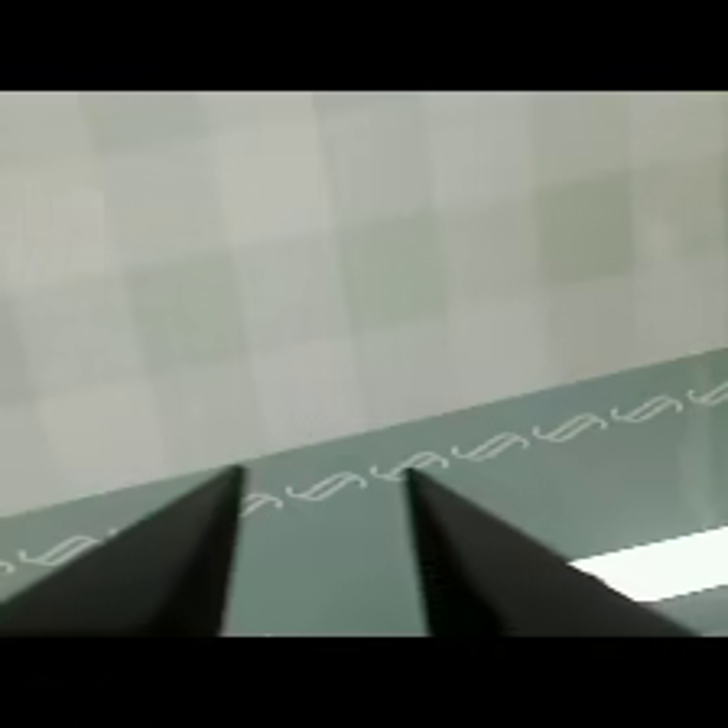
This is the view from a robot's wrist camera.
### At what distance from the camera does point (115, 521) appear? Roughly is fine.
Around 31 cm.

### Is point (333, 570) at less than 13 cm from the camera? Yes or no?
No.

### At what distance from the camera does point (290, 173) appear? Roughly is fine.
Around 29 cm.

